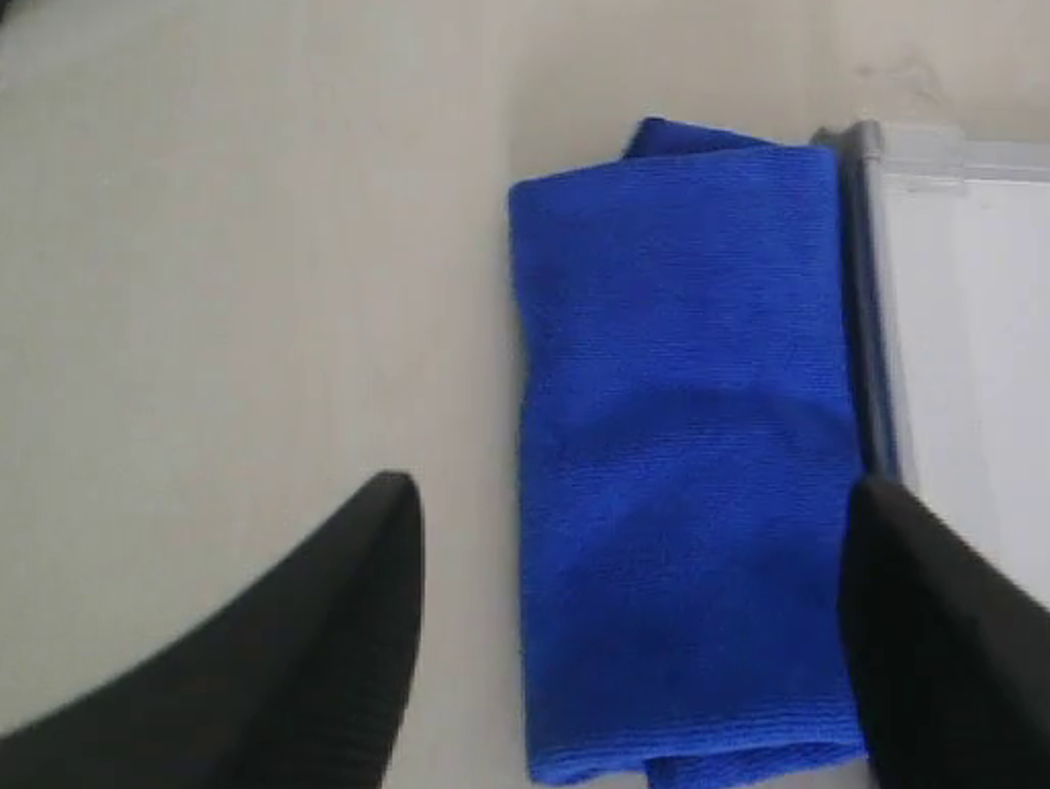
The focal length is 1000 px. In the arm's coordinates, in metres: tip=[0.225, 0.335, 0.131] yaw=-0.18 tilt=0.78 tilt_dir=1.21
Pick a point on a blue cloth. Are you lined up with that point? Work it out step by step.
Blue cloth: at (675, 297)
Where the gripper would land if lowered straight down: (544, 617)
Offset right in the picture ≈ 0.026 m
Offset up in the picture ≈ 0.074 m
Picture right, in the arm's axes = (cos(yaw), sin(yaw)) = (cos(-0.18), sin(-0.18)) = (0.984, -0.179)
Picture up, in the arm's axes = (-sin(yaw), cos(yaw)) = (0.179, 0.984)
Move = offset right × picture right + offset up × picture up = 0.026 × (0.984, -0.179) + 0.074 × (0.179, 0.984) = (0.039, 0.068) m
New position = tip + move = (0.225, 0.335) + (0.039, 0.068) = (0.264, 0.403) m
Distance to move = √(0.039² + 0.068²) = 0.078 m
Lined up (within 0.02 m)? 0.078 ≥ 0.02, so no
